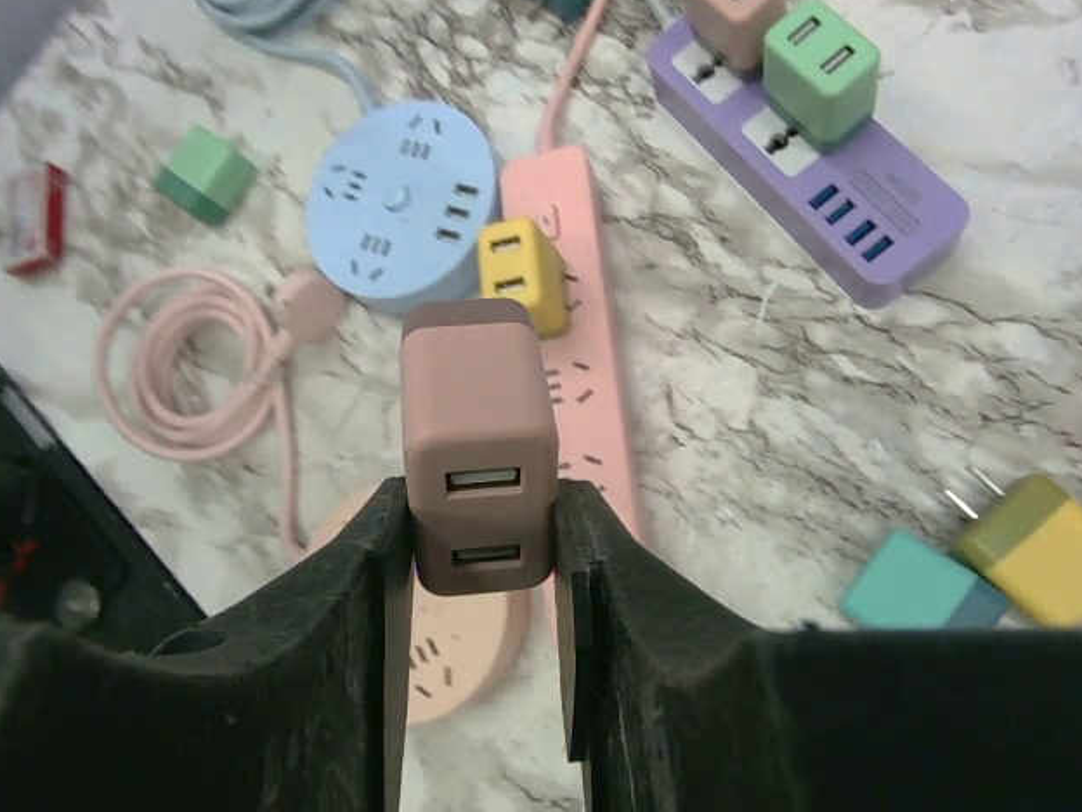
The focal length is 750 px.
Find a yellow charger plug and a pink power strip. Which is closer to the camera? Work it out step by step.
Yellow charger plug: at (1037, 543), depth ~ 26.5 cm
Pink power strip: at (548, 186), depth ~ 35.5 cm
Compare the depths: 26.5 < 35.5
Answer: yellow charger plug
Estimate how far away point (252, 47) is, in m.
0.472
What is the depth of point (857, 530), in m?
0.310
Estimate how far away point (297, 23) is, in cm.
45.5
